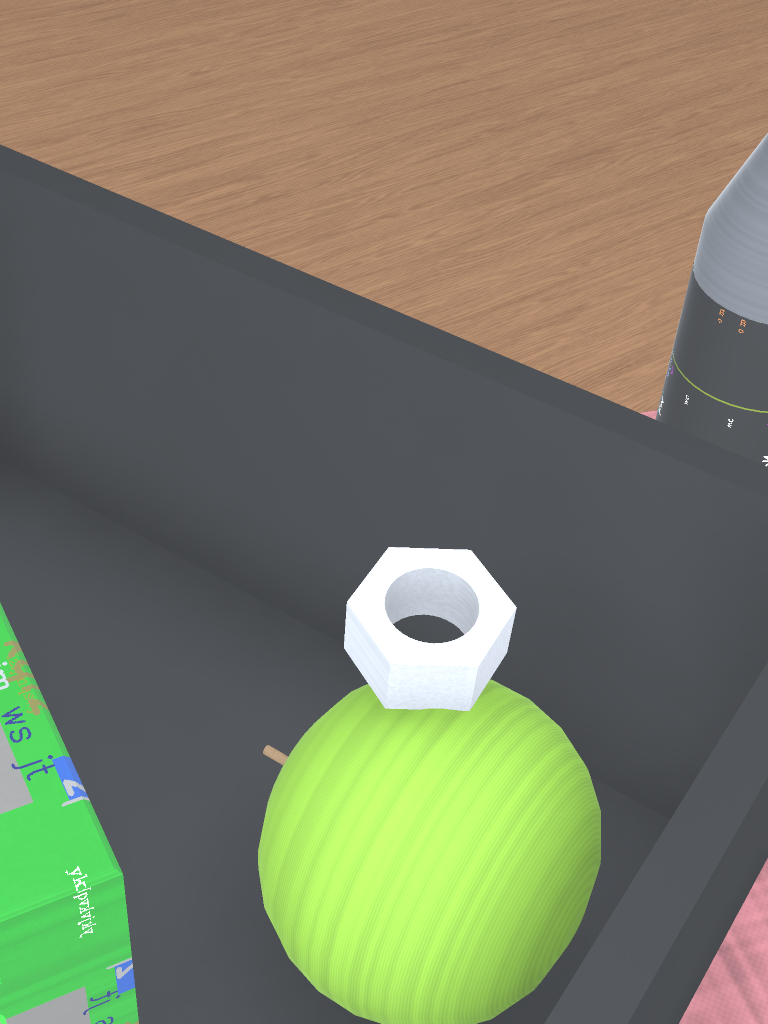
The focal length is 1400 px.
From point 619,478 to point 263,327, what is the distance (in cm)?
10.5

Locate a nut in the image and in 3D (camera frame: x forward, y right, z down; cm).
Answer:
[438,594], at (31.8, 1.2, 1.9)

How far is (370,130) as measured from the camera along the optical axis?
2148 mm

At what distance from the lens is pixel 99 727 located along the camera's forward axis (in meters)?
0.40

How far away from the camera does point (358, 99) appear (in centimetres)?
222.4

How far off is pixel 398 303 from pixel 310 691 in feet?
4.66

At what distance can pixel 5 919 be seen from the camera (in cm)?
15.7

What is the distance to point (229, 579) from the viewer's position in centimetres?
44.3

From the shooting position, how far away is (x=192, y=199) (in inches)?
77.13

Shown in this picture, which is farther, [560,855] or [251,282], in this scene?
[251,282]

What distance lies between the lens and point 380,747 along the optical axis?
0.30 metres

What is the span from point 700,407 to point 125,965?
303 mm

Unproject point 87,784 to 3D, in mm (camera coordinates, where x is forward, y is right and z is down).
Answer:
(383, -81, 74)

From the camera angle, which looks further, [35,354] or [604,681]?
[35,354]

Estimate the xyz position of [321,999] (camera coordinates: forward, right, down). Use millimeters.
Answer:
(340, -15, 118)

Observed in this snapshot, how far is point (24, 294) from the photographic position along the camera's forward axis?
0.42 metres

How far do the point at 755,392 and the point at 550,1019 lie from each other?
25.1cm

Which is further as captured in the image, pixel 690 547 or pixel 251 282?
pixel 251 282
